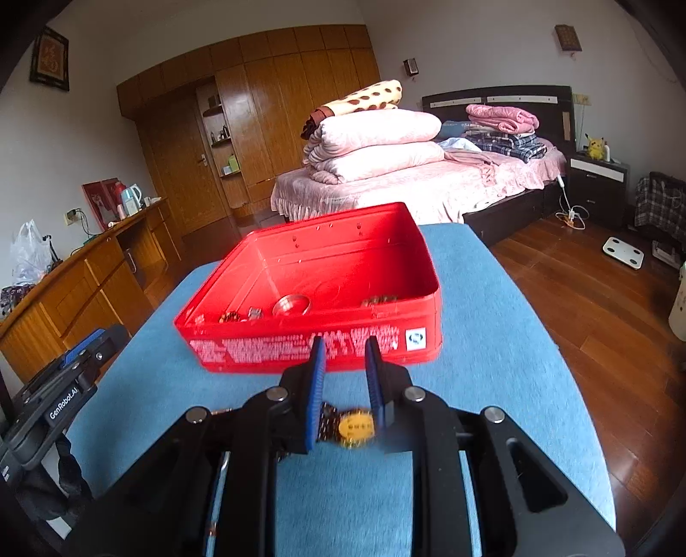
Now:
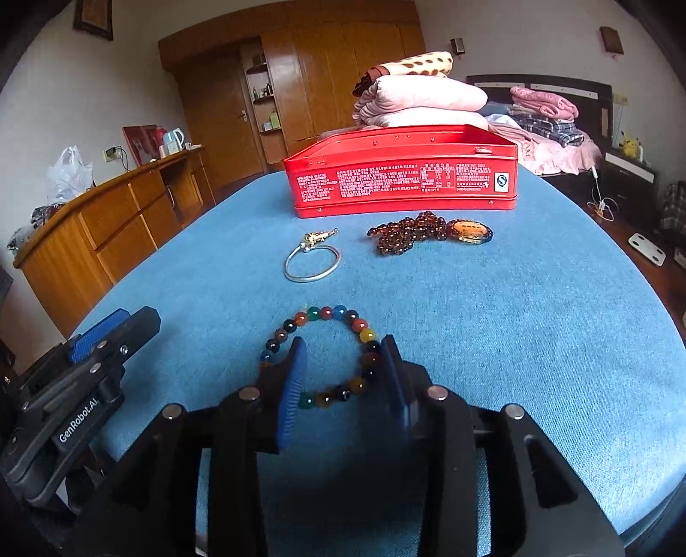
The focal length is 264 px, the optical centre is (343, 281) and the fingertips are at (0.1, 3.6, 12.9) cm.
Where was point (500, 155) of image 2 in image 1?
[411, 311]
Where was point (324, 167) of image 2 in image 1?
[210, 334]
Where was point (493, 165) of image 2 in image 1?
[402, 324]
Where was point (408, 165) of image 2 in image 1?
[293, 336]
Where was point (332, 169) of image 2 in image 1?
[218, 337]
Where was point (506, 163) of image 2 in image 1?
[419, 319]
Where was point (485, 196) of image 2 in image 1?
[394, 356]
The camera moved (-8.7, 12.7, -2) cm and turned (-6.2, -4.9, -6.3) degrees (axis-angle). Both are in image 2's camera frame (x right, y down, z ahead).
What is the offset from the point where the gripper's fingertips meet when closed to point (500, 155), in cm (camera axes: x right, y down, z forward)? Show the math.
Same point in image 1: (411, 311)
Lens distortion: too large to triangulate
Estimated depth ~ 19.6 cm
Right of the camera ~ 14.9 cm
Down from the camera ~ -11.9 cm
Offset = (right, down, depth) - fingertips = (14.9, -11.9, 19.6) - (0.1, 3.6, 12.9) = (14.8, -15.5, 6.7) cm
Between the fingers? no
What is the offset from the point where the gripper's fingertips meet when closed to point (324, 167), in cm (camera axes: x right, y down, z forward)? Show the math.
Same point in image 1: (210, 334)
Lens distortion: too large to triangulate
Estimated depth ~ 24.6 cm
Right of the camera ~ -1.9 cm
Down from the camera ~ -11.4 cm
Offset = (right, down, depth) - fingertips = (-1.9, -11.4, 24.6) - (0.1, 3.6, 12.9) = (-2.0, -15.0, 11.7) cm
Between the fingers? no
